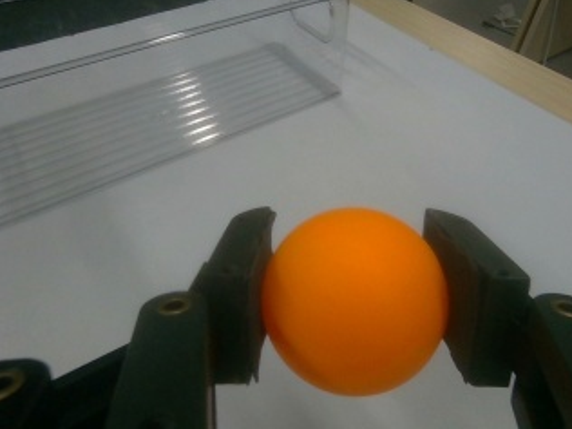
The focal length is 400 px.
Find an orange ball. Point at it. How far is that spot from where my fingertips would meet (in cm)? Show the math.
Where the fingertips would meet: pixel (341, 234), depth ≈ 11.2 cm
Orange ball: pixel (355, 297), depth ≈ 6.4 cm
Forward = object depth - fingertip depth = 6.4 - 11.2 = -4.8 cm
Right of the fingertips ≈ -0.1 cm
Down from the fingertips ≈ 0.8 cm
Total distance = √(forward² + right² + down²) = √((-4.8)² + (-0.1)² + 0.8²) = 4.9 cm
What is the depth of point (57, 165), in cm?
23.5
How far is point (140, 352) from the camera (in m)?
0.055
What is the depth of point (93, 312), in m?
0.177
